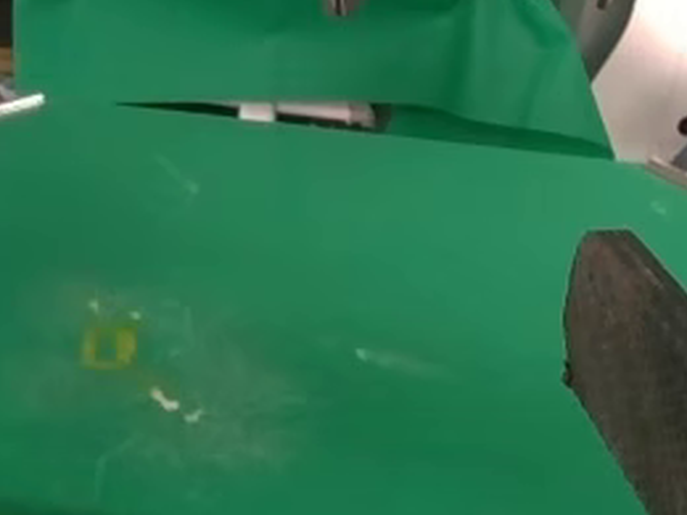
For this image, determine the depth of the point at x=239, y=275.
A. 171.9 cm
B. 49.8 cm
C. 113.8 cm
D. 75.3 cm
D
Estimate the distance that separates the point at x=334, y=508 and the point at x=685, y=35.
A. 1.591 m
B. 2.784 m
A
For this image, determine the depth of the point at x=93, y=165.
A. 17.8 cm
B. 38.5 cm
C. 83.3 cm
C
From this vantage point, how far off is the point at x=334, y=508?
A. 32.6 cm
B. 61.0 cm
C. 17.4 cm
B
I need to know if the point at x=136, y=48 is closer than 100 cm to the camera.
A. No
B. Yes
A
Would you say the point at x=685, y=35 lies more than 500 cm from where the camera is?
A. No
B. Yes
A
